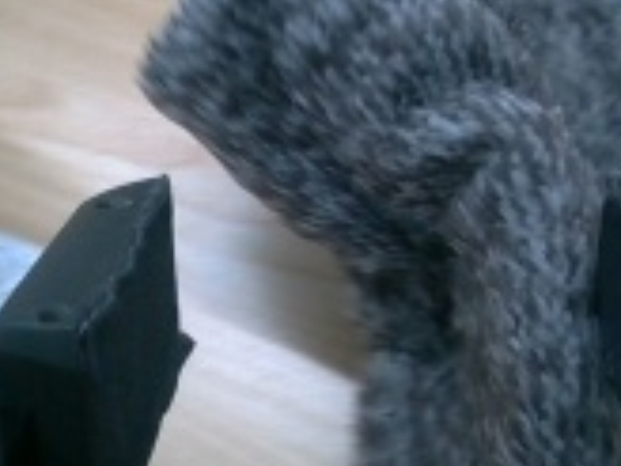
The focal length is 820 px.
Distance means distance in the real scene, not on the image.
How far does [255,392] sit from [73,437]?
0.10 metres

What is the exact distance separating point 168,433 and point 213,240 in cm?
4.4

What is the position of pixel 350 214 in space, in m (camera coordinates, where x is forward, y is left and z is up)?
(0.140, -0.007, 0.003)

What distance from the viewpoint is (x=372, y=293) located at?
16.0 centimetres

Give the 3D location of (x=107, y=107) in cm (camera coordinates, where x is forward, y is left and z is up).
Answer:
(21.0, 5.2, 3.2)

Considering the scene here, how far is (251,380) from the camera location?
0.17 metres

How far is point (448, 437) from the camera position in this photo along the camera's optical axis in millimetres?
138

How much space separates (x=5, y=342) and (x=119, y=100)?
15.0cm

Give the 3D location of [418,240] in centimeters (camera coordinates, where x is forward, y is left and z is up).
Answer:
(14.2, -1.9, -0.1)

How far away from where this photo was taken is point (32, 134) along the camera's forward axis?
0.687 feet

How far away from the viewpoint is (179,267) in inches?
7.34

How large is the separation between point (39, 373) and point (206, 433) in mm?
105

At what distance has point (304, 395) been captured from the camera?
0.556ft

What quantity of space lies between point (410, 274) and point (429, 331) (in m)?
0.01

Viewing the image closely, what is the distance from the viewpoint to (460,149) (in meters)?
0.12

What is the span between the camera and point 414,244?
0.14m

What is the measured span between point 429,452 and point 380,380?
22 mm

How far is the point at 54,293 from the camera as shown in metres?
0.07
